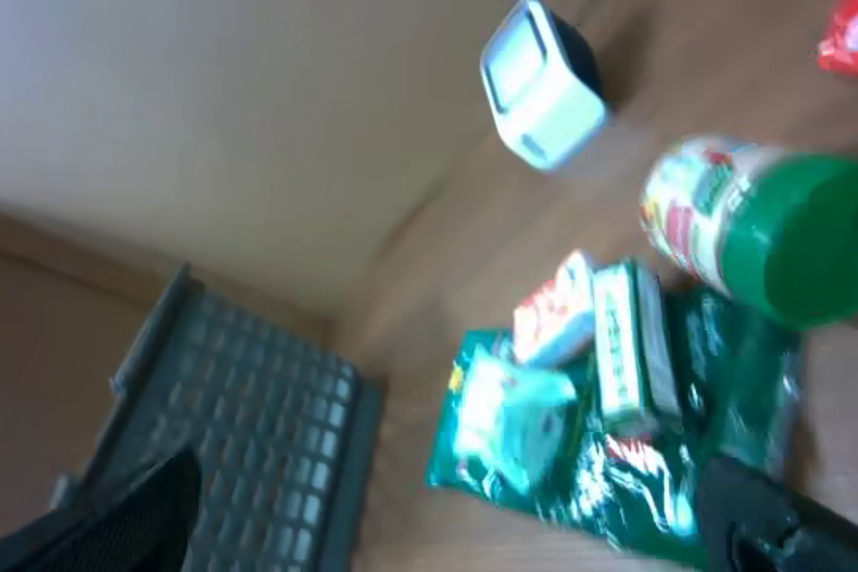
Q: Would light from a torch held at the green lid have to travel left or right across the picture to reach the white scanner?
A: Left
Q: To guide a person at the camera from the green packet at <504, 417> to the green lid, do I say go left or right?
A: Right
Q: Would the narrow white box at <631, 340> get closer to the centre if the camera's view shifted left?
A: No
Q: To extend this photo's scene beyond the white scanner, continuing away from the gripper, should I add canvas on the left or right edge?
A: Right
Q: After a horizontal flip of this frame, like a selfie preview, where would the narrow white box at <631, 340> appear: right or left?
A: Left
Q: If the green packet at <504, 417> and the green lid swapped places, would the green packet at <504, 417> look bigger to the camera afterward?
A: Yes
